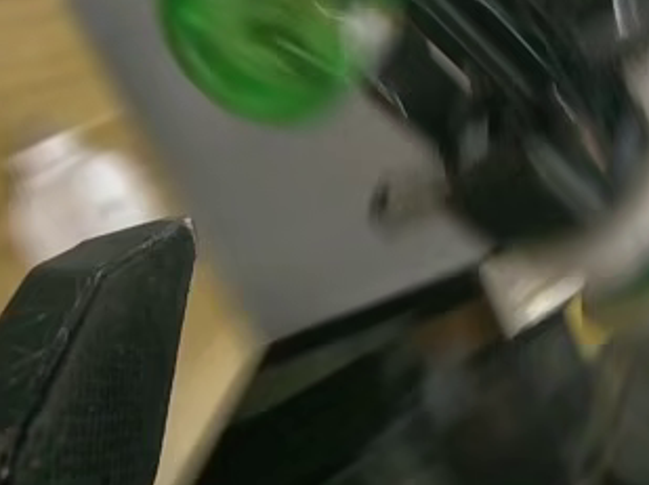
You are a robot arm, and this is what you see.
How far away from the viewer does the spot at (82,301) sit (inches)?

3.0

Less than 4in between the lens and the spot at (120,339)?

yes

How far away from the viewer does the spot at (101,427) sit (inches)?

3.0

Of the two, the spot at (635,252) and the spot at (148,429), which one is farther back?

spot at (635,252)

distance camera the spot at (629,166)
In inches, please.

8.2

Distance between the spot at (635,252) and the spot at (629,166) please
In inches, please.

1.2

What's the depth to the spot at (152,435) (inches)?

3.6

